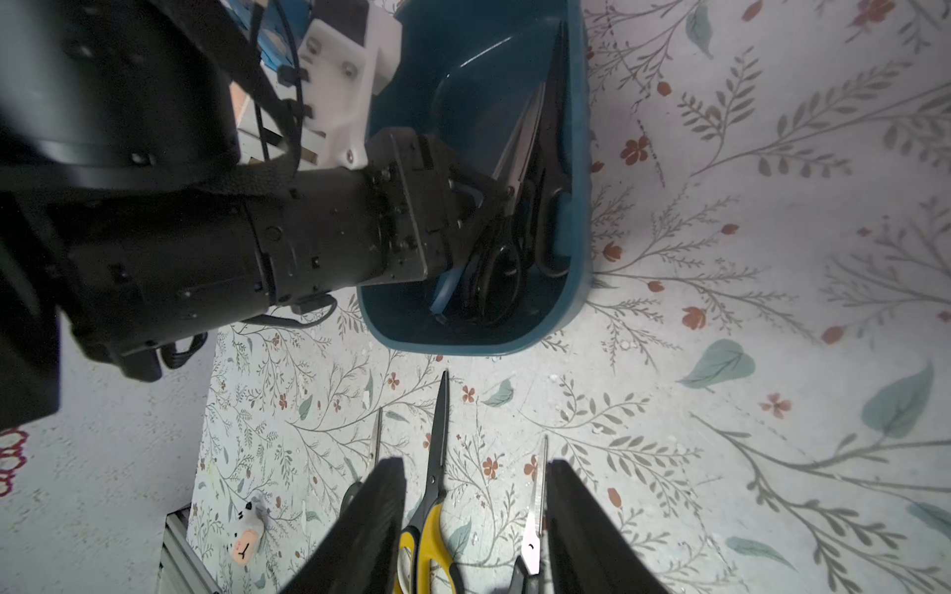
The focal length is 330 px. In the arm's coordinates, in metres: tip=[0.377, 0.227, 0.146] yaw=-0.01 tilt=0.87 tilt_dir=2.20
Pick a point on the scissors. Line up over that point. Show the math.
Scissors: at (421, 537)
Going straight down, the gripper lands at: (598, 418)
Gap right in the image ≈ -0.136 m
Gap up in the image ≈ -0.092 m
Image right, in the arm's axes = (cos(yaw), sin(yaw)) = (cos(-0.01), sin(-0.01)) = (1.000, -0.010)
Image up, in the arm's axes = (-sin(yaw), cos(yaw)) = (0.010, 1.000)
Move = gap right * image right + gap up * image up = -0.136 * (1.000, -0.010) + (-0.092) * (0.010, 1.000) = (-0.137, -0.091) m
Target = tip + move = (0.377, 0.227) + (-0.137, -0.091) = (0.240, 0.136) m
Distance to move = sqrt((-0.137)^2 + (-0.091)^2) = 0.164 m
Lined up already (within 0.02 m)? 0.164 >= 0.02, so no
